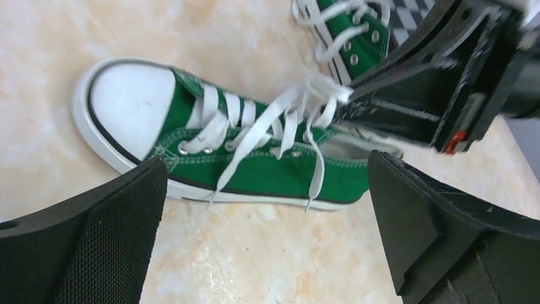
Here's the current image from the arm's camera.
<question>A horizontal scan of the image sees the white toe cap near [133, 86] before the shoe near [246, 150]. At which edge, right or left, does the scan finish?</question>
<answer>right</answer>
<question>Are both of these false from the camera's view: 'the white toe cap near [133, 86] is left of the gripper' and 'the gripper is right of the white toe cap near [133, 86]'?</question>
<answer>no</answer>
